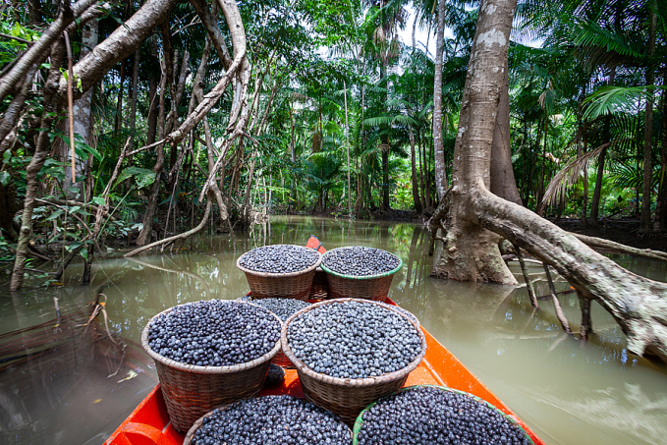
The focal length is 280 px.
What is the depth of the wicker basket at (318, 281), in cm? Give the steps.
Edges: (319, 266), (311, 299)
Real span ~ 32.0 cm
Apparent span = sqrt((319 - 311)**2 + (299 - 266)**2) = 34 px
Distance from the camera = focal length * real span / apparent span = 280 * 32.0 / 34 = 263.5 cm
